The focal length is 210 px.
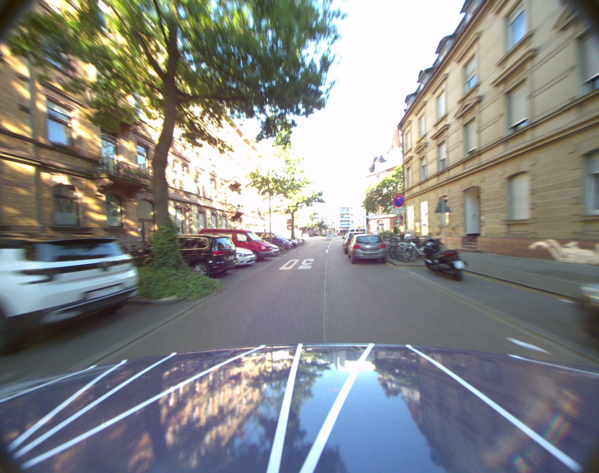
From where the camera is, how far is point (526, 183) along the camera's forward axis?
902 centimetres

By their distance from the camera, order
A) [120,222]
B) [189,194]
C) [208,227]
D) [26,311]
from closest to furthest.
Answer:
[26,311], [120,222], [189,194], [208,227]

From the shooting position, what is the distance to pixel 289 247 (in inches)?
804

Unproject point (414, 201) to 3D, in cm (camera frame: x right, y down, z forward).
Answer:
(1061, -344, 1955)

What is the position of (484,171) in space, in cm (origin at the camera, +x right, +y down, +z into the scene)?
(959, -349, 1099)

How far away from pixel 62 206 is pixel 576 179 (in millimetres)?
25023

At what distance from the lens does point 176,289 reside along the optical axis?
5460 millimetres

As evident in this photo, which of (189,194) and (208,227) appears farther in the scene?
(208,227)

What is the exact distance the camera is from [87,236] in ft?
33.8

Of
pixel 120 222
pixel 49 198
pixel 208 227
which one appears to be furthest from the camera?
pixel 208 227

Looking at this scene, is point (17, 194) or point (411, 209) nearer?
point (17, 194)

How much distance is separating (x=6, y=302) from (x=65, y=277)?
1.85ft

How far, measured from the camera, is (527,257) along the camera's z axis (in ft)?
28.4

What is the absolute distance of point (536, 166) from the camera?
27.4ft

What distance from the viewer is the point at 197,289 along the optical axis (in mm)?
5769

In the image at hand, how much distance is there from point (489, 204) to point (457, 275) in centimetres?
769

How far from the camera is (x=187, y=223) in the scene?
18209 millimetres

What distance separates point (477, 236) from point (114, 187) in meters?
21.3

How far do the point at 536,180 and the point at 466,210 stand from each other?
14.5 ft

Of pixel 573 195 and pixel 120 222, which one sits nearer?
pixel 573 195

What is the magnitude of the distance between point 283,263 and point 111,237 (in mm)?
9486

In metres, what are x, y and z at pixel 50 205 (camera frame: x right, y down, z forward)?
(-10.64, -1.42, 8.93)

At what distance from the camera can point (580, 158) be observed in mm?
6881
